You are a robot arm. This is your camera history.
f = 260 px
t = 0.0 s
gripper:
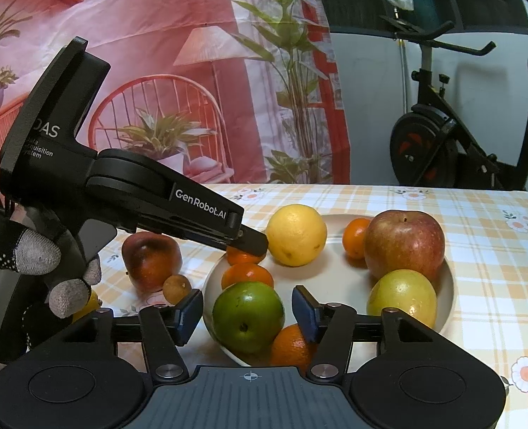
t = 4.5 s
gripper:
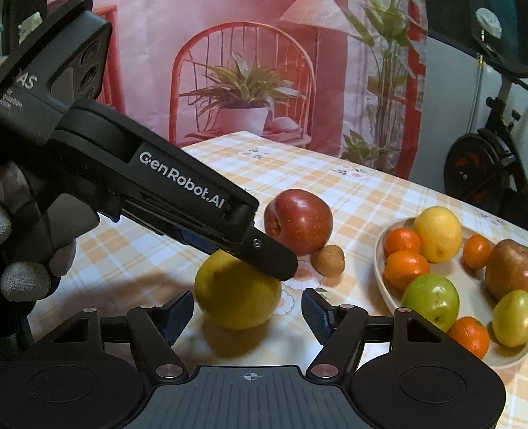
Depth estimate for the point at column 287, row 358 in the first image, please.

12.0 cm

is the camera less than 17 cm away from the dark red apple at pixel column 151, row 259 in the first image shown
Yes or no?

no

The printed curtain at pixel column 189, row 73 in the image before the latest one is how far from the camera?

66.5 cm

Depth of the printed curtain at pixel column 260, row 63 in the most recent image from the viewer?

62.7 cm

